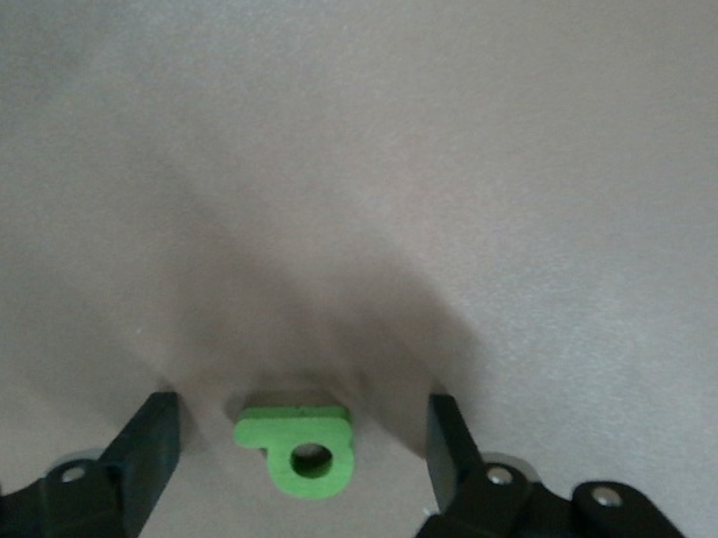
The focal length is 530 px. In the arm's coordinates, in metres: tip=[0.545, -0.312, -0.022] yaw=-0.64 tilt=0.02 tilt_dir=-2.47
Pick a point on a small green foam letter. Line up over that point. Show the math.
Small green foam letter: pixel (297, 447)
Going straight down, the gripper lands at: (300, 432)
Gap right in the picture ~ 0.001 m
Gap up in the picture ~ 0.004 m
Picture right, in the arm's axes = (cos(yaw), sin(yaw)) = (cos(-0.64), sin(-0.64)) = (0.802, -0.597)
Picture up, in the arm's axes = (-sin(yaw), cos(yaw)) = (0.597, 0.802)
Move = gap right * picture right + gap up * picture up = 0.001 * (0.802, -0.597) + 0.004 * (0.597, 0.802) = (0.003, 0.003) m
Target = tip + move = (0.545, -0.312) + (0.003, 0.003) = (0.548, -0.309) m
Distance to move = sqrt(0.003**2 + 0.003**2) = 0.004 m
Lined up before moving (within 0.02 m)? 0.004 < 0.02, so yes
